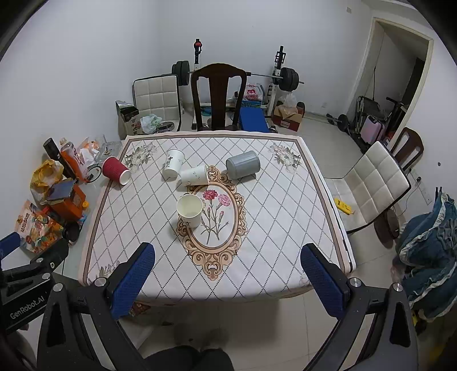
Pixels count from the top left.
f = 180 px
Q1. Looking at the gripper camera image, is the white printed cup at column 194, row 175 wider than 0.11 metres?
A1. no

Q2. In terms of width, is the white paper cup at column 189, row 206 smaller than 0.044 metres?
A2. no

